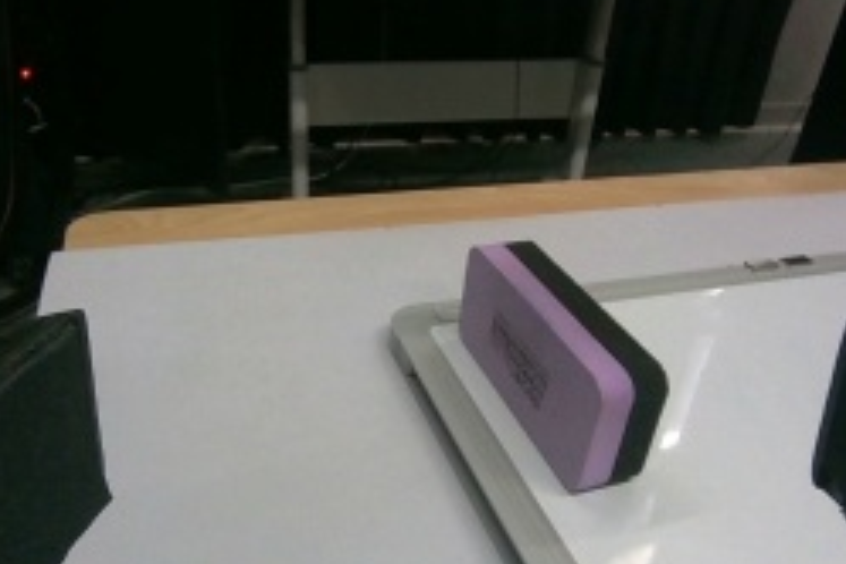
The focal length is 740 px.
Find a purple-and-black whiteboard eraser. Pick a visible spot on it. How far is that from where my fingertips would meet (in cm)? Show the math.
Where the fingertips would meet: at (450, 362), depth ≈ 11.4 cm
Purple-and-black whiteboard eraser: at (579, 382), depth ≈ 25.2 cm
Ahead = object depth - fingertip depth = 25.2 - 11.4 = 13.8 cm
Right of the fingertips ≈ 5.6 cm
Down from the fingertips ≈ 1.6 cm
Distance = sqrt(ahead^2 + right^2 + down^2) = sqrt(13.8^2 + 5.6^2 + 1.6^2) = 15.0 cm
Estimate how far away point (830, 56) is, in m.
1.350
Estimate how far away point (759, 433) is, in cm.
30.1
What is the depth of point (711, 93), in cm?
248.9
